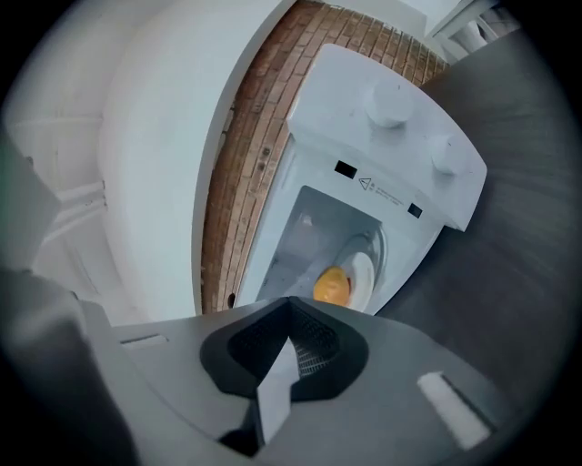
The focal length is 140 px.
Checking the spot at (216,306) against the spot at (308,177), the one with less depth is the spot at (308,177).
The range from the camera to the spot at (222,192) is 66 cm.
The image puts the spot at (333,308) at a depth of 8 cm.
